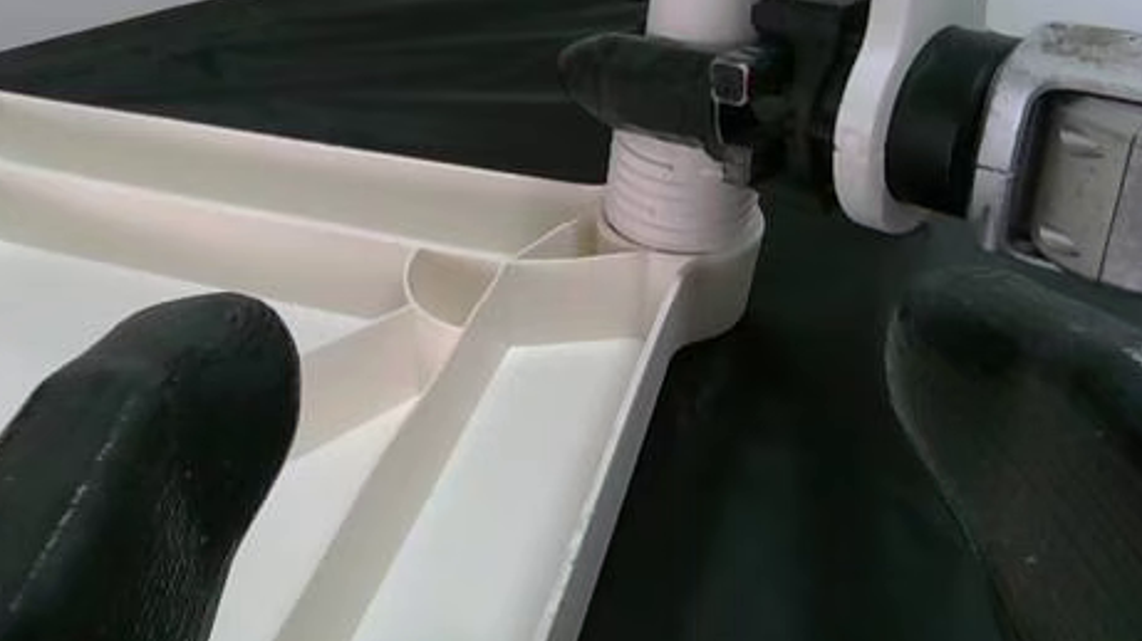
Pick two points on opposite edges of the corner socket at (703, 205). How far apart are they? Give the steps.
Real size ≈ 5.3 cm
Edges: (608, 182), (760, 220)
Size in the image = √((760 − 608)² + (220 − 182)²) = 157 px
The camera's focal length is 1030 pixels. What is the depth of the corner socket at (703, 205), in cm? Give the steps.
Distance = focal length × real size ÷ size in the image = 1030 × 5.3 ÷ 157 = 34.8 cm
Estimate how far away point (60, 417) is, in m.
0.071
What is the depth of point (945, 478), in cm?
9.5
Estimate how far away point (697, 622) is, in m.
0.267
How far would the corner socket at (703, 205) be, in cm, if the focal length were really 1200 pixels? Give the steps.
Distance = focal length × real size ÷ size in the image = 1200 × 5.3 ÷ 157 = 40.5 cm
